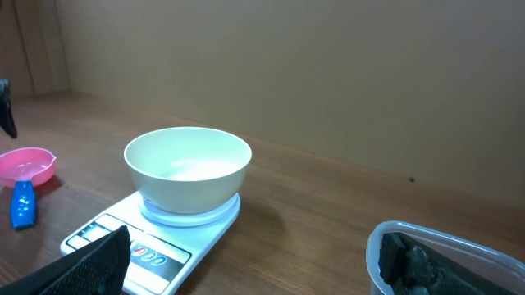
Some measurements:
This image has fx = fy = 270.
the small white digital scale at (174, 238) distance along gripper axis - 6.8 in
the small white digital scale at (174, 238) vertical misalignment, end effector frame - 6.4 in down
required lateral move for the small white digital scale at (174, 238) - left
